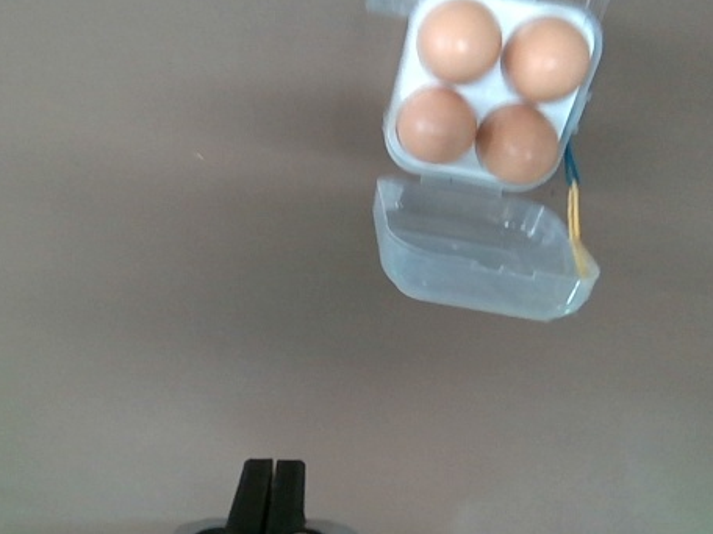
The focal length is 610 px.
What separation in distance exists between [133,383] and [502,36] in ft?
1.17

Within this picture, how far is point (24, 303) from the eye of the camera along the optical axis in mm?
424

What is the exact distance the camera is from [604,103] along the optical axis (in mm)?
371

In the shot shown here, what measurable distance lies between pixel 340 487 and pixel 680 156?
361 mm

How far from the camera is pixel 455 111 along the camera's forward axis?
0.33m

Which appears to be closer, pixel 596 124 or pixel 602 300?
pixel 596 124

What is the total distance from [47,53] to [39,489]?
0.38m

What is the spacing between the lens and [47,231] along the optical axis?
39.8cm

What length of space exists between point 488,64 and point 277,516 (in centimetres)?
26.1

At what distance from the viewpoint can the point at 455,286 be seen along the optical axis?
0.28 metres

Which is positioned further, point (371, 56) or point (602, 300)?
point (602, 300)

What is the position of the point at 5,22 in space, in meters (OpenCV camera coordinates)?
(-0.204, -0.142, 0.335)

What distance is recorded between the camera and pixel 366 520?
541 millimetres

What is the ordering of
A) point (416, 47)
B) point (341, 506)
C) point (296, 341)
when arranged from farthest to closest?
point (341, 506) > point (296, 341) > point (416, 47)

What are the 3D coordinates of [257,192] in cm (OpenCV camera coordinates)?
(-6.5, -4.8, 39.1)

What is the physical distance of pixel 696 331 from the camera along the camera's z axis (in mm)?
452

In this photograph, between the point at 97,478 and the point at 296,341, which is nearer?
the point at 296,341

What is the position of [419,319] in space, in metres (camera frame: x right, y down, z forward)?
(0.045, 0.038, 0.442)

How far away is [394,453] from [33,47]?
39.4 cm

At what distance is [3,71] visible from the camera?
1.139ft

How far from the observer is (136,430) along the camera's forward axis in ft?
1.59

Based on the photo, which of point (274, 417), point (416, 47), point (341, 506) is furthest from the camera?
point (341, 506)

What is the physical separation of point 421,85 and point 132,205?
0.20m
